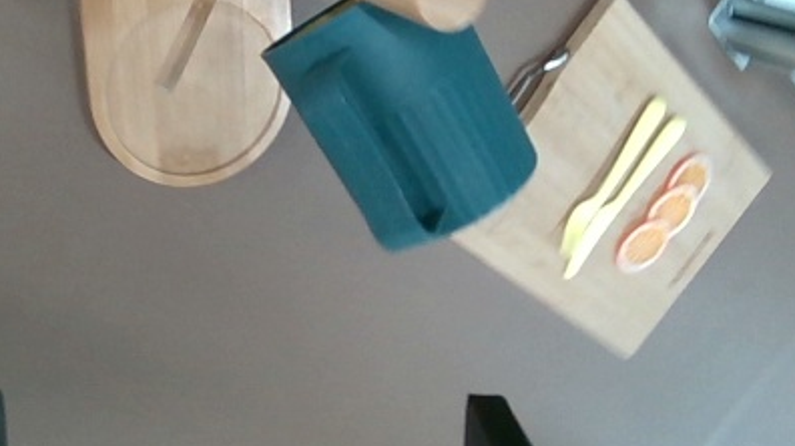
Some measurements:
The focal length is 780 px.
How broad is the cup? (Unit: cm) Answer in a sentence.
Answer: Width-wise, the cup comes in at 7.2cm.
